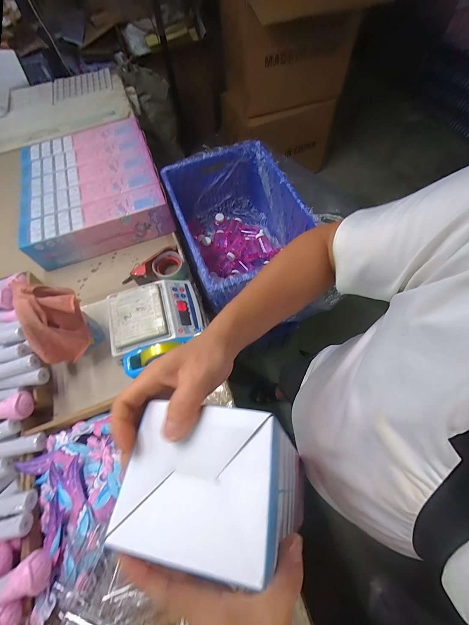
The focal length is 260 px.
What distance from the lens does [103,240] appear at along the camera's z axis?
2.561ft

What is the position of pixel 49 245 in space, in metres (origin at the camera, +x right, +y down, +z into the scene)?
(-0.516, -0.188, 0.725)

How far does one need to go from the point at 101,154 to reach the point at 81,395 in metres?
0.78

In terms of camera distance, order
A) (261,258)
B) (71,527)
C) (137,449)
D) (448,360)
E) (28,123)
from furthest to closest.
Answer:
1. (28,123)
2. (261,258)
3. (71,527)
4. (137,449)
5. (448,360)

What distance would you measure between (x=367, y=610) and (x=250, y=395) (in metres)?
0.77

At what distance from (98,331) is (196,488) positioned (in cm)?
59.7

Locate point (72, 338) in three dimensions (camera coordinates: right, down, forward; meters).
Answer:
(-0.359, 0.057, 0.574)

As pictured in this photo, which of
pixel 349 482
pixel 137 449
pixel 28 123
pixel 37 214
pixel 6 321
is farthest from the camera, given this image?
pixel 28 123

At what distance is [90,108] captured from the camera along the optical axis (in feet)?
4.23

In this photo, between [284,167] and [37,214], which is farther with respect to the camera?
[284,167]

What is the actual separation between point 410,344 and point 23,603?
2.278ft

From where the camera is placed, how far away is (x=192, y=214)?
3.356 ft

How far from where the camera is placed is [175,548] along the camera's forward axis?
16.5cm

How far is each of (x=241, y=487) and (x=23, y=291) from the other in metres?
0.54

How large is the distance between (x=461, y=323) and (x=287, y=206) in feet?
2.40

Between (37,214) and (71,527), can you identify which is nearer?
(71,527)

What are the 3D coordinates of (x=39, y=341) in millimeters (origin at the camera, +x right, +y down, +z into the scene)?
(-408, 60, 543)

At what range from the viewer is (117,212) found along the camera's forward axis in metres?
0.74

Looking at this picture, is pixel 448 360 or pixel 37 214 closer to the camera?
pixel 448 360

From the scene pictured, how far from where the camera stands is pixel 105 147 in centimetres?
89.1

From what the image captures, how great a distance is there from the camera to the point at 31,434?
53.8 centimetres

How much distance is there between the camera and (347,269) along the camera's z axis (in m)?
0.28

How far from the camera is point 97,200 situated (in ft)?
2.52
